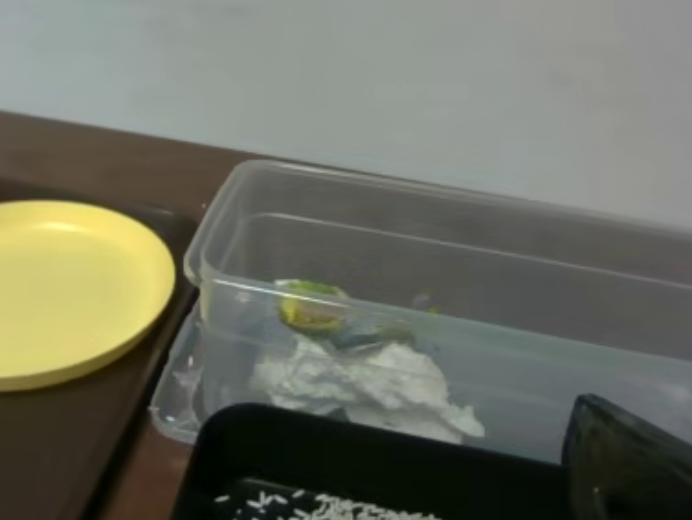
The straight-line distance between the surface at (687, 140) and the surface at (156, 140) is 50 centimeters.
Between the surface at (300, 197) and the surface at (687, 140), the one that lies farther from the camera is the surface at (687, 140).
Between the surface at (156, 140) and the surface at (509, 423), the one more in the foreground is the surface at (509, 423).
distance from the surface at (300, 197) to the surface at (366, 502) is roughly 17 centimeters
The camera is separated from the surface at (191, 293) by 38 centimeters.
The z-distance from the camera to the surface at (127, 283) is 38 centimeters.
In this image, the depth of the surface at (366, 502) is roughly 28 centimeters.
